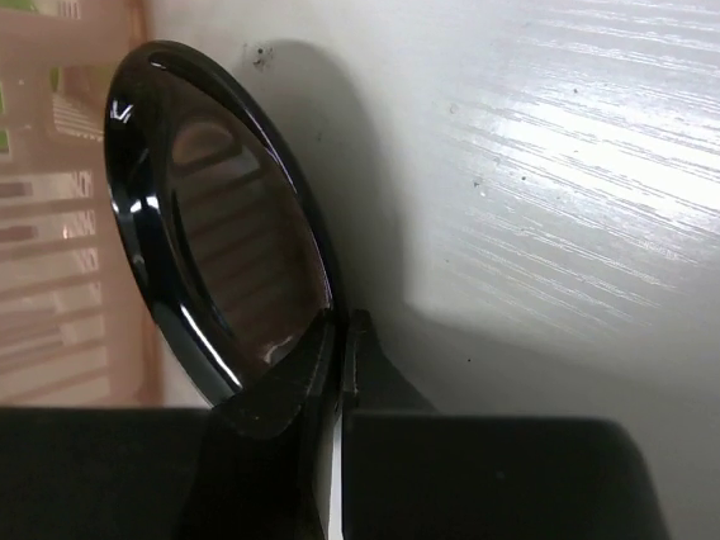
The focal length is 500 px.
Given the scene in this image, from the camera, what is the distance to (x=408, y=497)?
0.099ft

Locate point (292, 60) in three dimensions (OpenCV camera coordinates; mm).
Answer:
(-22, -67, 157)

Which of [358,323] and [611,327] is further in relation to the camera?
[358,323]

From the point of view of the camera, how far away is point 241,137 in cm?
15.2

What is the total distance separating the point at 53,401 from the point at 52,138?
156mm

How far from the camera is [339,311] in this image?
0.14m

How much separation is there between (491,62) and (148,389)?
32.8cm

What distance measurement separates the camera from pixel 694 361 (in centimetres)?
8.0

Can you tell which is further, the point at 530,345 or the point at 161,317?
the point at 161,317

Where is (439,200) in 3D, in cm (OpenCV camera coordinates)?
(1.9, -1.6, 11.8)

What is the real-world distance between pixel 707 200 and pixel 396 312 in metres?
0.08

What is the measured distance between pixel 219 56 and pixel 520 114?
0.14 meters

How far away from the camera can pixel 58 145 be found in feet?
0.81

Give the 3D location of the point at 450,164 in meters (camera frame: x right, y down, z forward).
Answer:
(0.021, -0.024, 0.113)

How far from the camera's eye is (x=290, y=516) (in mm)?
62

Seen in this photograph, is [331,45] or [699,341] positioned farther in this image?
[331,45]

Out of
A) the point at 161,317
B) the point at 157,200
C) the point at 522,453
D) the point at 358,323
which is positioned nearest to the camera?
the point at 522,453

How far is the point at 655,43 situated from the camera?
7.6 centimetres

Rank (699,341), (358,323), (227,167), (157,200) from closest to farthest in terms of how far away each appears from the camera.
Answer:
(699,341), (358,323), (227,167), (157,200)

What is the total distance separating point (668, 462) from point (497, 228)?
5.3cm

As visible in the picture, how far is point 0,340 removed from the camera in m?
0.26

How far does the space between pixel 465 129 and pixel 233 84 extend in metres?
0.07

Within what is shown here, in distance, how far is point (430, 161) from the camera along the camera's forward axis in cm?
11.8
